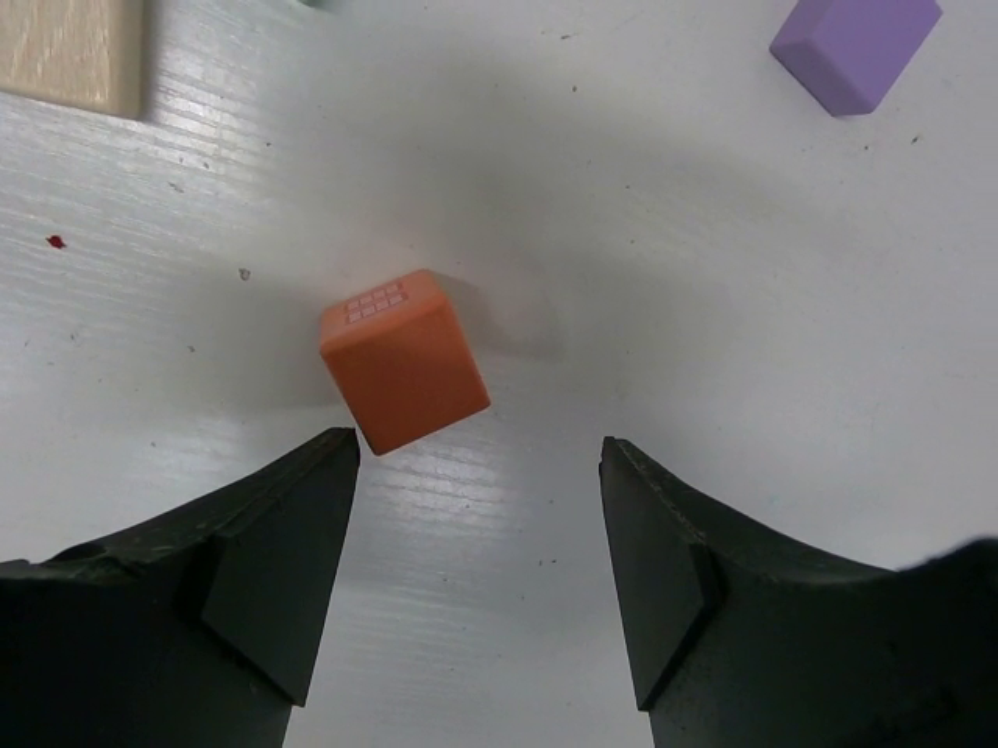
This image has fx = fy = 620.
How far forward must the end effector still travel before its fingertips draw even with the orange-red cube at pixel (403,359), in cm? about 0.6 centimeters
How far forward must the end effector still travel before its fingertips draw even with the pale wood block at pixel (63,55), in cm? about 3.4 centimeters
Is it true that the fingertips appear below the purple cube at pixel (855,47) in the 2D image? yes
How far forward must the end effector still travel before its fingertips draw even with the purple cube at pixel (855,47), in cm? about 7.9 centimeters
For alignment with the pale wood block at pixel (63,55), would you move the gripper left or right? left
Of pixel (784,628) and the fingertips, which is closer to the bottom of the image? pixel (784,628)
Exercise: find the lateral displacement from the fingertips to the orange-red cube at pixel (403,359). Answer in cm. 1.5 centimeters left
